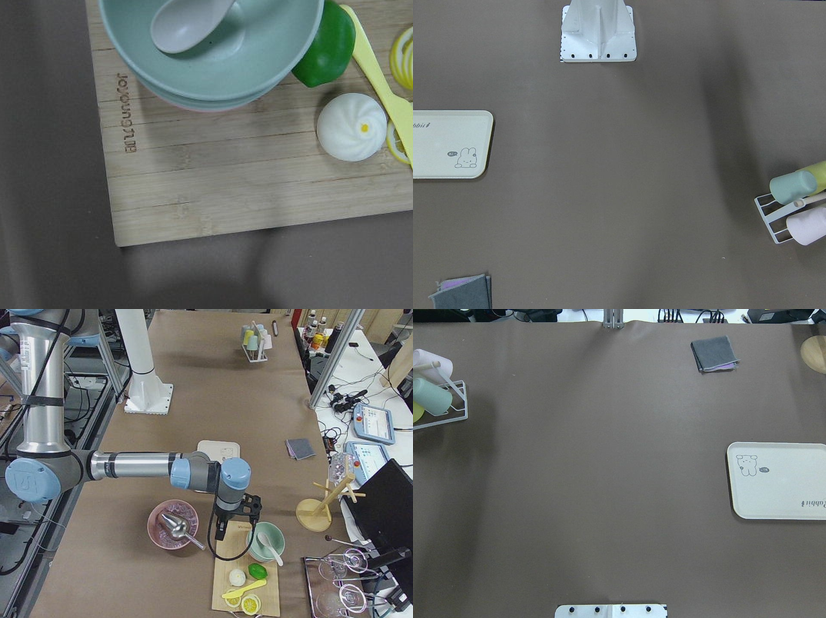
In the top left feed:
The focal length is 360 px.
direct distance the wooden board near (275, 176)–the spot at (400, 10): 19.2 cm
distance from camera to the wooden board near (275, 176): 32.8 cm
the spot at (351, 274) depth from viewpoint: 35.5 cm
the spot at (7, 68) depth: 32.6 cm
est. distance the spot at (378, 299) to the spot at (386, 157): 14.7 cm
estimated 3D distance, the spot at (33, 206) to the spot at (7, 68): 12.9 cm
